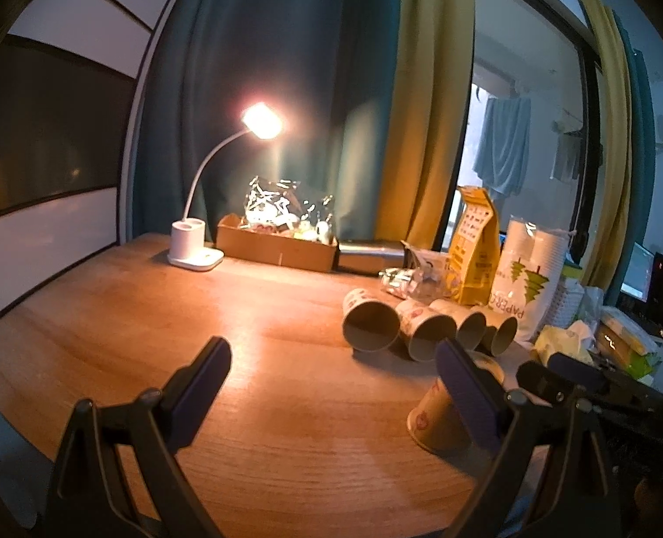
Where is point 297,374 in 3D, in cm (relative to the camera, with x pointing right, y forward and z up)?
(-3.6, 26.6, -11.1)

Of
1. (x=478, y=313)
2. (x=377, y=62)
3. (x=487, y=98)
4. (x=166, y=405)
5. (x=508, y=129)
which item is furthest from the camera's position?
(x=487, y=98)

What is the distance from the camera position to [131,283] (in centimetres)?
34.1

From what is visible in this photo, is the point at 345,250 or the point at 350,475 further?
the point at 345,250

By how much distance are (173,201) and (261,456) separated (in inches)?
22.77

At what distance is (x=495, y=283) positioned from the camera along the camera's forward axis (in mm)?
474

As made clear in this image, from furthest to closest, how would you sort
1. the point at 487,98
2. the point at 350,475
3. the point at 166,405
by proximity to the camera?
the point at 487,98
the point at 350,475
the point at 166,405

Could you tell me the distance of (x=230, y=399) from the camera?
21.0 cm

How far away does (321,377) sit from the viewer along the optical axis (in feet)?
0.883

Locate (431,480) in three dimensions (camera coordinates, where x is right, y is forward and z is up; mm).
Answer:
(82, 158, -173)

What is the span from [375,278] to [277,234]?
0.241 m

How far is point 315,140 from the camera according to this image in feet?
1.949

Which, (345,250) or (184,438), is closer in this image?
(184,438)

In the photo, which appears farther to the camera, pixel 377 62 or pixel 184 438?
pixel 377 62

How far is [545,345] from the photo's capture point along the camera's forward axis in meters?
0.339

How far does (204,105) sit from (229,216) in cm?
27.4

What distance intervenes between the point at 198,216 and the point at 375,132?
435mm

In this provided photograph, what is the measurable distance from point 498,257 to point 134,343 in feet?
2.143

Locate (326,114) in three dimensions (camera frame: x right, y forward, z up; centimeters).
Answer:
(-1.2, 57.7, 37.4)

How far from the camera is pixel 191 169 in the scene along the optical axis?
20.11 inches

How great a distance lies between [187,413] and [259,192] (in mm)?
554

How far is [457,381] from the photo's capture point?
90mm

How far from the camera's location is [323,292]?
48.2cm
